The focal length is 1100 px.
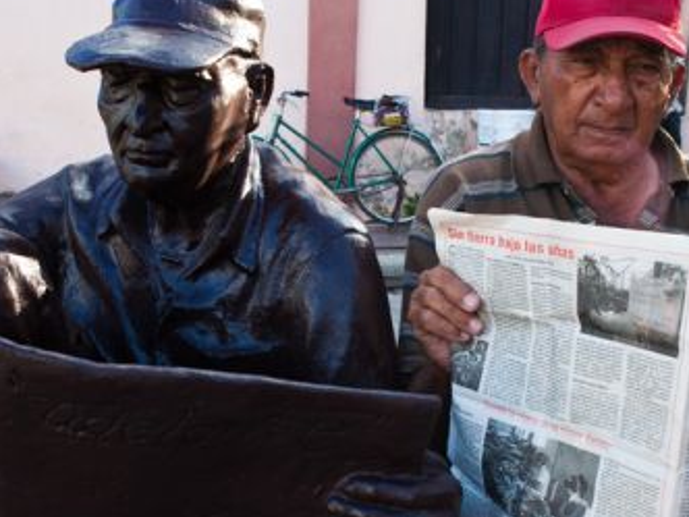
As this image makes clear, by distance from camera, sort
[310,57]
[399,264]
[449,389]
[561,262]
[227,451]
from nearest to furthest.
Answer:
[227,451], [561,262], [449,389], [399,264], [310,57]

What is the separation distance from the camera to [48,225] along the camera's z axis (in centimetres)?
169

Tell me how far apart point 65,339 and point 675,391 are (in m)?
0.84

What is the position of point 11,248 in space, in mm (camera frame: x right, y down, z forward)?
(-454, -14, 1507)

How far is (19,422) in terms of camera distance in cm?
113

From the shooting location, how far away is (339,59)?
28.0 ft

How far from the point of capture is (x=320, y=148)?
8.71 m

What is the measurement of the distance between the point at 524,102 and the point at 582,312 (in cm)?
797

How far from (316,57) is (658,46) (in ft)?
22.2

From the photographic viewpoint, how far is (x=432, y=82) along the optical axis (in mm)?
9164

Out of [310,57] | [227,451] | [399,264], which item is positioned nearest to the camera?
[227,451]

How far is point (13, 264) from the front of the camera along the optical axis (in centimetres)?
144

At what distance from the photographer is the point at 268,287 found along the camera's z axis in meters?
1.63

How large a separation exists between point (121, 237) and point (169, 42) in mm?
343

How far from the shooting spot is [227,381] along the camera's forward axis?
116cm

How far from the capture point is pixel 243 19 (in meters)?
1.57

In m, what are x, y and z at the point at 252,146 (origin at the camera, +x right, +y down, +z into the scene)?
(-0.14, -0.17, 1.74)

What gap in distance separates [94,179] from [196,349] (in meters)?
0.31

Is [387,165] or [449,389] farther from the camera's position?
[387,165]

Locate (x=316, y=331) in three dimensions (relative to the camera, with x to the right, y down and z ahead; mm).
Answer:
(-40, 104, 1565)

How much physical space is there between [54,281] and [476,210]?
30.7 inches

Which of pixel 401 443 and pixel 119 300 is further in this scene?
pixel 119 300

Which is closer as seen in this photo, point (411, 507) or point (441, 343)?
point (411, 507)
